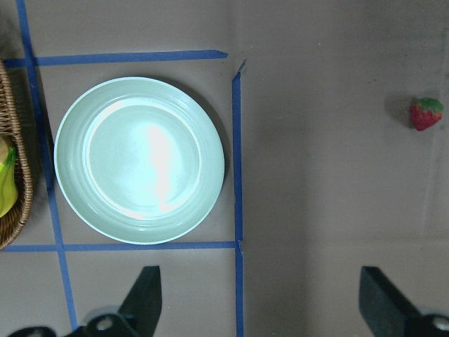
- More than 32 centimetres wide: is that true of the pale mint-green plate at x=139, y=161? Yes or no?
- No.
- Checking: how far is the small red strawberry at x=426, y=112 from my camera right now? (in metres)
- 0.367 metres, roughly.
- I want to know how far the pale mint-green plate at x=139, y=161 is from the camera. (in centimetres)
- 39.1 centimetres, roughly.
